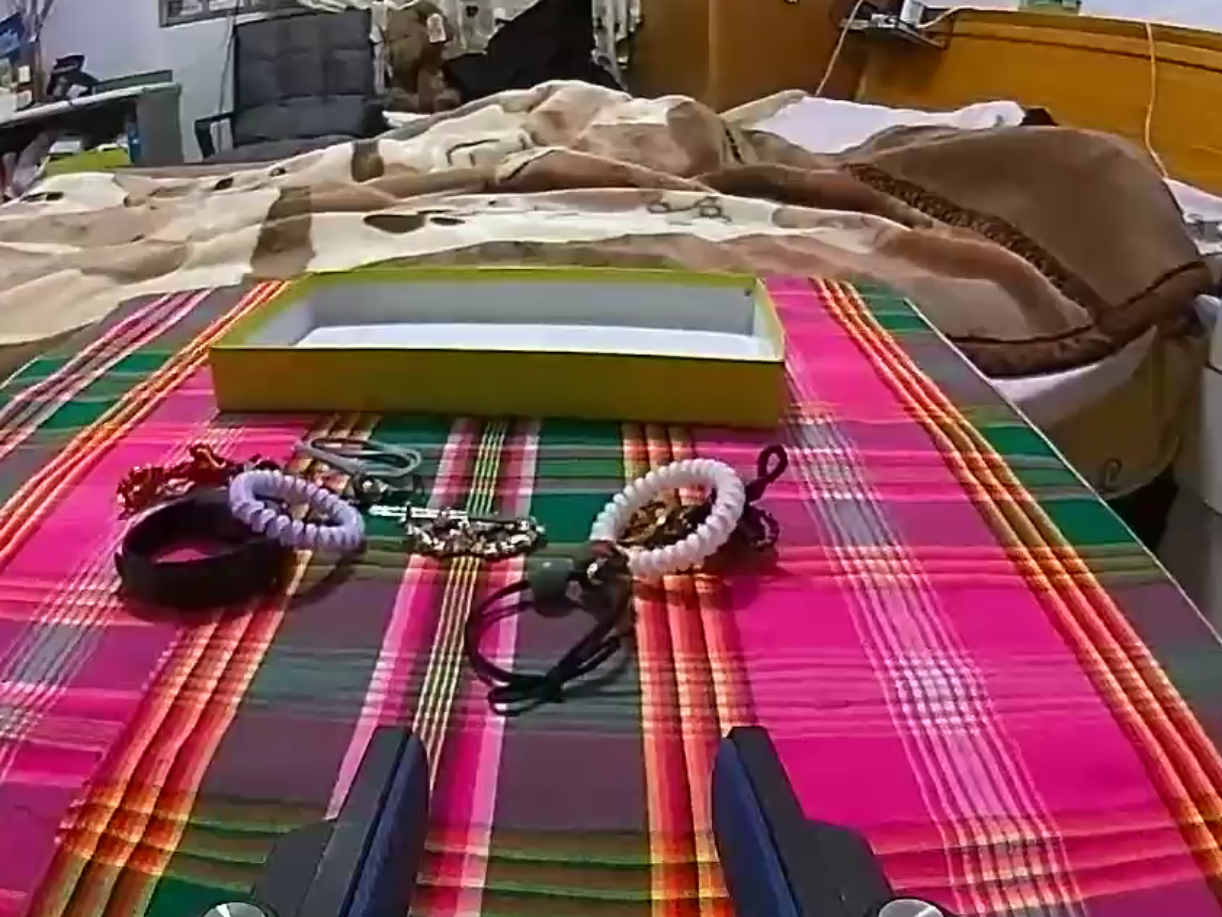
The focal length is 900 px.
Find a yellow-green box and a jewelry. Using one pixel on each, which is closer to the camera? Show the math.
Yellow-green box: pixel (493, 355), depth ~ 40.0 cm
Jewelry: pixel (259, 493), depth ~ 31.1 cm
Compare the depths: 31.1 < 40.0
Answer: jewelry
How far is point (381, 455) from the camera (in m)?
0.375
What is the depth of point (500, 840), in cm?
20.0
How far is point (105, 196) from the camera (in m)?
1.391
